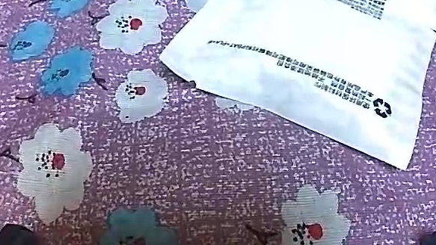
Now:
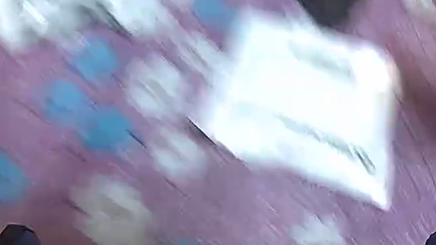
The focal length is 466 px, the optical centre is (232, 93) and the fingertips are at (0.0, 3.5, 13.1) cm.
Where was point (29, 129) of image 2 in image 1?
out of view
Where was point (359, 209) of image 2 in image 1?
[368, 169]
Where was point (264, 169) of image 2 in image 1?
[247, 116]
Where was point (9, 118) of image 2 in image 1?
out of view
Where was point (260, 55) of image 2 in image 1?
out of view
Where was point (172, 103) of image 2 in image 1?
[148, 40]
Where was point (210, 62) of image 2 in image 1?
out of view
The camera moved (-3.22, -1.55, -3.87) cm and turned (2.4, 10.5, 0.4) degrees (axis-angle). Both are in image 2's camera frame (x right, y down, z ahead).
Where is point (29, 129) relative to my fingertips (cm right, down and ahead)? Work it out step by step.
In image 1: out of view, so can't triangulate
Estimated depth ≈ 16.5 cm
Right of the camera ≈ -7.7 cm
Down from the camera ≈ 1.4 cm
From the fingertips = (right, down, depth) - fingertips = (-7.7, 1.4, 16.5) - (0.0, 3.5, 13.1) = (-7.7, -2.1, 3.4) cm
Would closing now pinch that exact spot? no
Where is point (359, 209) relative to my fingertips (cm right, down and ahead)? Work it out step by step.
In image 1: (368, 169)
Lens distortion: small
Without the rotation = (368, 169) rotated by (-2.4, -10.5, -0.4) degrees = (280, 186)
Parallax in x = 280 - 359 = -79 px
Pixels from centre = 280 - 232 = 48 px
Depth = (focal length * move right - pixels from centre * move ahead) / parallax = (466 * (-3.22) - 48 * (-3.87)) / (-79) = (-1500.52 - (-185.76)) / (-79) = -1314.76 / (-79) = 16.6 cm
Right of the camera ≈ 4.8 cm
Down from the camera ≈ 4.4 cm
From the fingertips = (right, down, depth) - fingertips = (4.8, 4.4, 16.6) - (0.0, 3.5, 13.1) = (4.8, 0.9, 3.5) cm
Would closing now pinch that exact spot? no
